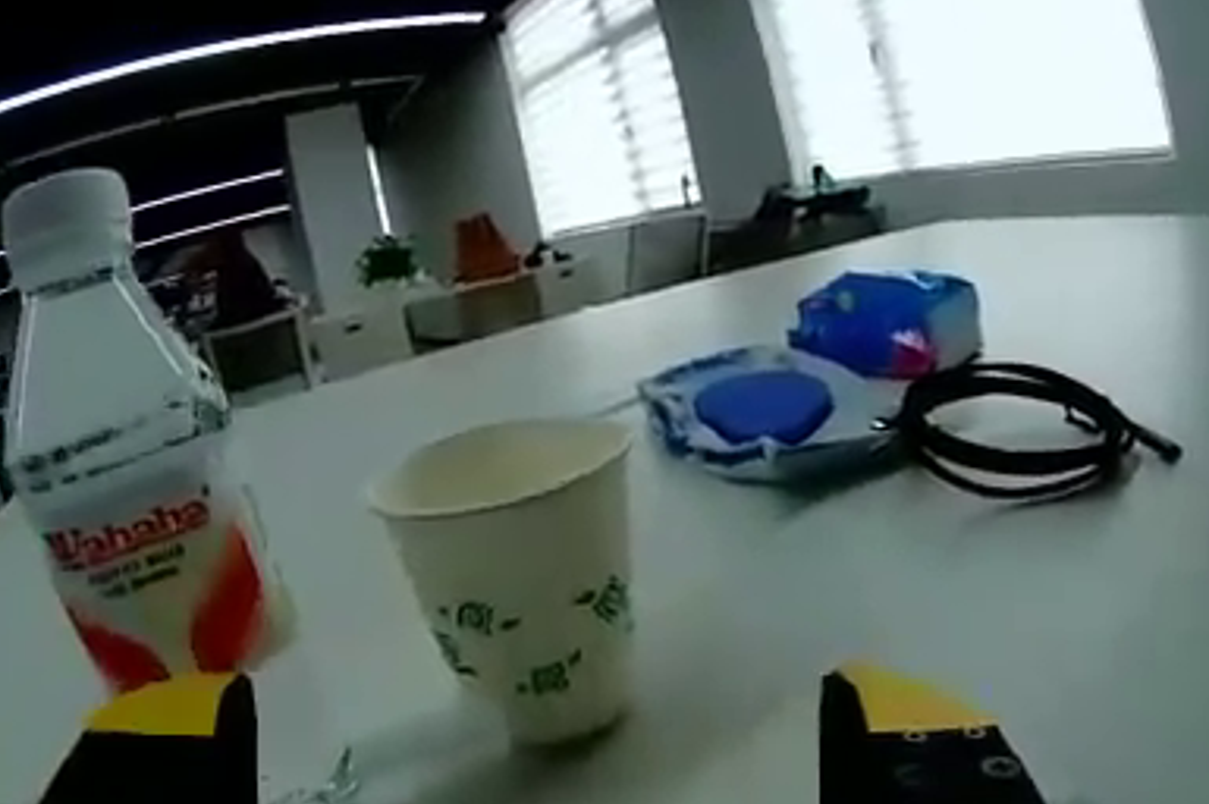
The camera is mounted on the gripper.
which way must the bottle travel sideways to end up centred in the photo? right
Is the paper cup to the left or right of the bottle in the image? right
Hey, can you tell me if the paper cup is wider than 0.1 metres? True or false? False
